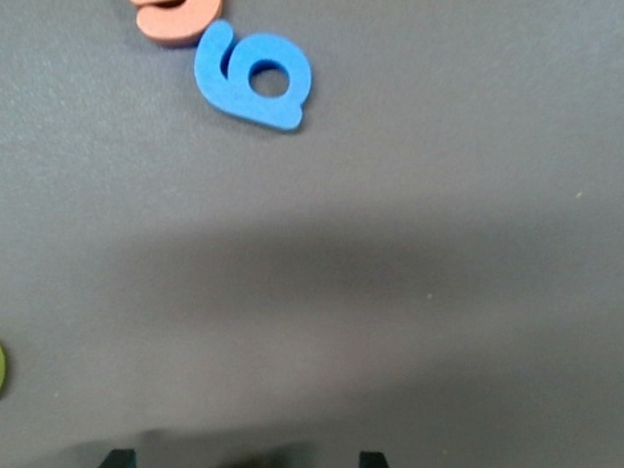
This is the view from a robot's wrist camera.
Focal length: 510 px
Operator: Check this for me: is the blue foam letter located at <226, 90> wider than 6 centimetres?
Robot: Nope
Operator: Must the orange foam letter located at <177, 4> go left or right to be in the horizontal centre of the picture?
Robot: Right
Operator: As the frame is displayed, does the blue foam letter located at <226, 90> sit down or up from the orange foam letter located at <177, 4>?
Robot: Down
